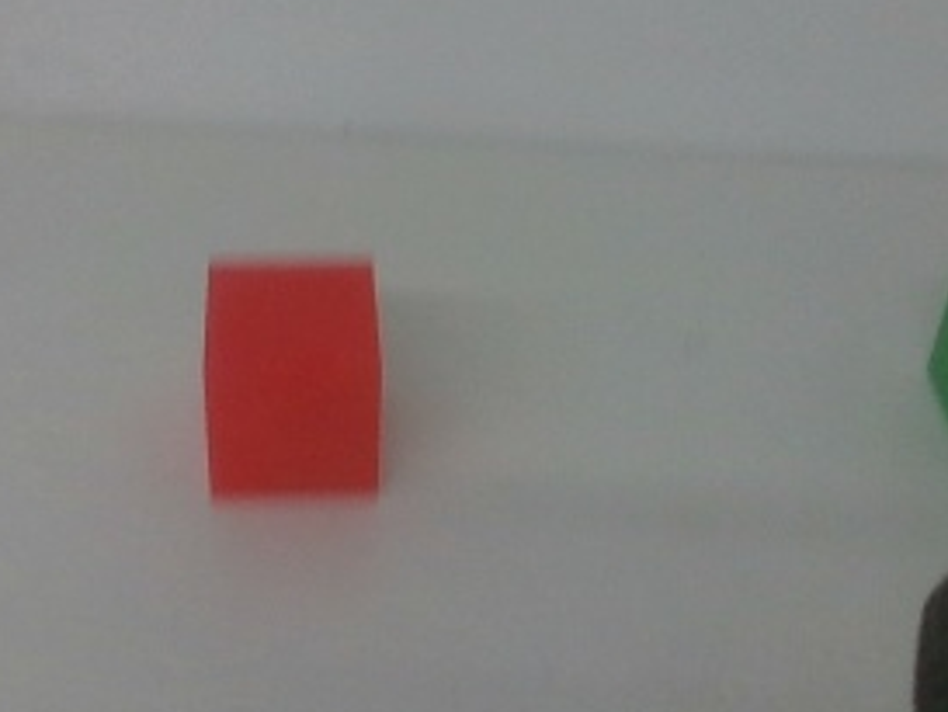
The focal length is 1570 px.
How wide is the red cube where the fingers would close on it? A rough figure will do. Answer: About 50 mm.
How far away does the red cube sit from the point where this was shot? A rough figure will do. Answer: About 446 mm.
how long is the thing, the red cube
A rough figure will do. Answer: About 70 mm.
